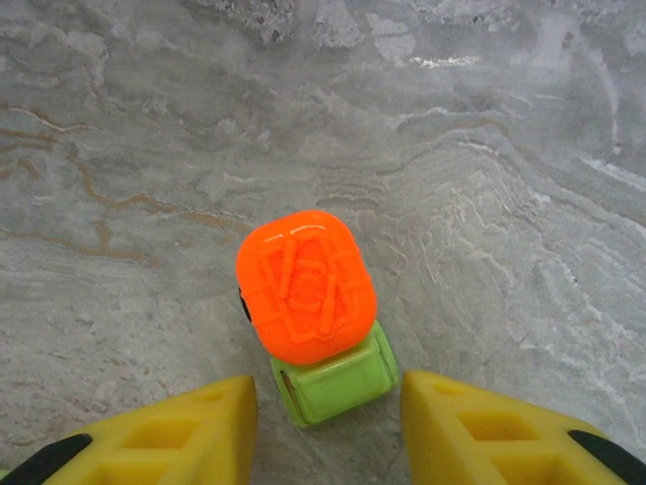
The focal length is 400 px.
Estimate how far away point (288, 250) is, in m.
0.080
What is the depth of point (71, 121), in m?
0.117
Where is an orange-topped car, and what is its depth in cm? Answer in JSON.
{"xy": [308, 295], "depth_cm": 8.0}
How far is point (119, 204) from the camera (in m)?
0.115
